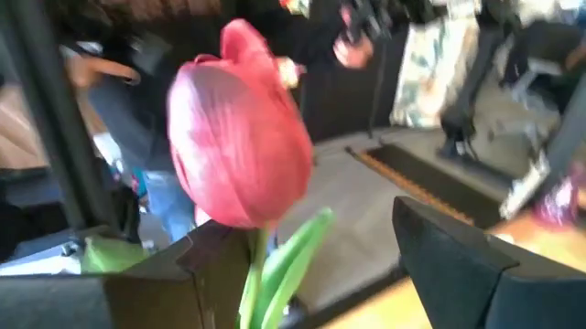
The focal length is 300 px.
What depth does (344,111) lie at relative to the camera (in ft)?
8.961

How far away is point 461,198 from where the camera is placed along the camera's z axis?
220.4 cm

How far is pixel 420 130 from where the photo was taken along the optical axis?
3341 millimetres

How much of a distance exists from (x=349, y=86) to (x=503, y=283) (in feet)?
8.797

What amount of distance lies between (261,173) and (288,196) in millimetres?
12

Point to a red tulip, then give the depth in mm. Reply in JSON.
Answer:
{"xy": [240, 151], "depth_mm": 74}

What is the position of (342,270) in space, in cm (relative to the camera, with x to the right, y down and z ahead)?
(27.3, 57.6, 158.1)

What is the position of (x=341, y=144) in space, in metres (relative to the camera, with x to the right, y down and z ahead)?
(0.477, -0.170, 2.879)

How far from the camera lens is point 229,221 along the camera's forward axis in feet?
0.258

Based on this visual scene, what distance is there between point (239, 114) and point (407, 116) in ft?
10.904

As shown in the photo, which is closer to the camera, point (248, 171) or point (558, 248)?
point (248, 171)

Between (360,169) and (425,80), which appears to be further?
(425,80)

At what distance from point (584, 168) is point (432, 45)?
2.538 meters

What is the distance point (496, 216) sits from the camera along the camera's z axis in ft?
2.295

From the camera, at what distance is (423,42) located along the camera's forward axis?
2740mm

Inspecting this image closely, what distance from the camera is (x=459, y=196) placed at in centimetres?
222.6

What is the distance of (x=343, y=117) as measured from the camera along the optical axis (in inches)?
108.86

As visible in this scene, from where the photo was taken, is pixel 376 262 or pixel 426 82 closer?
pixel 376 262
